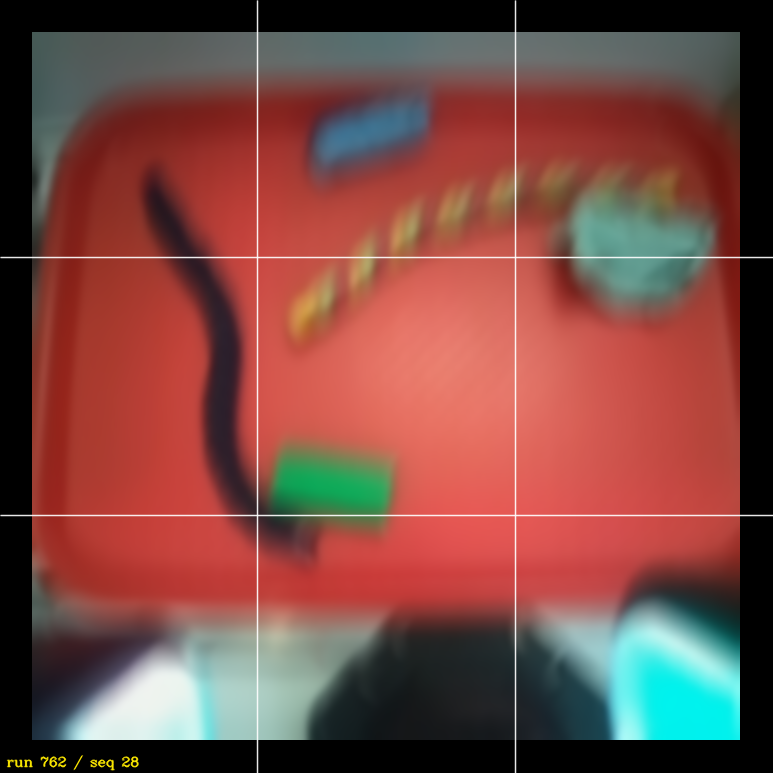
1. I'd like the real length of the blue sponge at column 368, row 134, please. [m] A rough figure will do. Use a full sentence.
The true length of the blue sponge at column 368, row 134, not its pixel size, is 0.07 m.
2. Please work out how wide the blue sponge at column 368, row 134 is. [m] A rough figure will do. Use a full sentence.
A grasp on the blue sponge at column 368, row 134 requires a jaw opening of about 0.03 m.
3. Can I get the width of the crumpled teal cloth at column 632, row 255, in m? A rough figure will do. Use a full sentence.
Edge to edge, the crumpled teal cloth at column 632, row 255 spans 0.08 m.
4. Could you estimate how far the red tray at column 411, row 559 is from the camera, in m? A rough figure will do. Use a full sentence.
The camera depth at the red tray at column 411, row 559 is 0.29 m.
